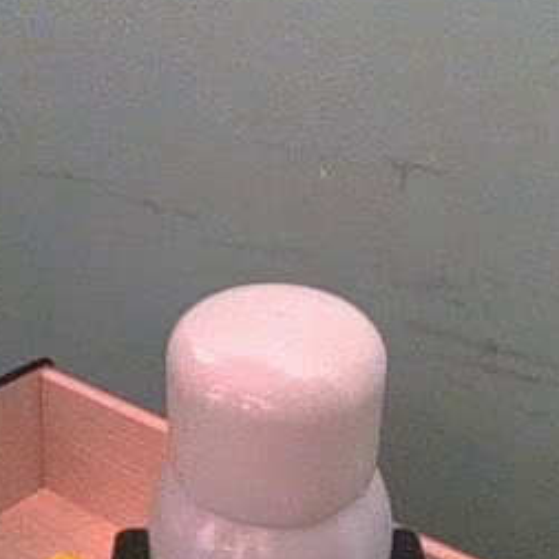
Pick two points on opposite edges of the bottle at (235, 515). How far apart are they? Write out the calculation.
Physical size ≈ 3.8 cm
Endpoints: (152, 518), (390, 512)
Size in pixels = √((390 − 152)² + (518 − 512)²) = 238 px
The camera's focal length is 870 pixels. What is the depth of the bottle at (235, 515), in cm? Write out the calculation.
Depth = focal length × physical size ÷ size in pixels = 870 × 3.8 ÷ 238 = 13.9 cm
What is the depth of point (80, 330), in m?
0.451
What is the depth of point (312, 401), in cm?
11.9
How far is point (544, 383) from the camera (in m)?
0.305
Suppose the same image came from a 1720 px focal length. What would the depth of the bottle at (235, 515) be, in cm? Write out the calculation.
Depth = focal length × physical size ÷ size in pixels = 1720 × 3.8 ÷ 238 = 27.5 cm
